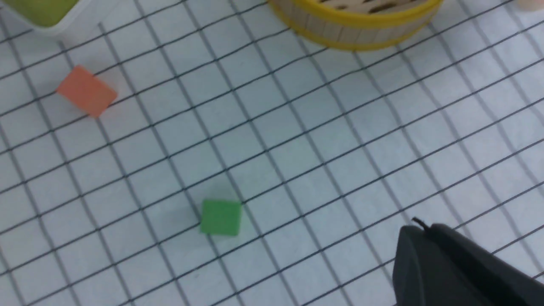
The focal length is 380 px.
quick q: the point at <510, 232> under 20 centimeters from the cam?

no

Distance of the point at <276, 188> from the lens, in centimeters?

39.5

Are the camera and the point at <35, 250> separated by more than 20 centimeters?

yes

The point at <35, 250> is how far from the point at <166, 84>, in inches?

8.4

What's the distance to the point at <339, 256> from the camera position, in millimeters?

381

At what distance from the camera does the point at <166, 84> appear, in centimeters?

41.8

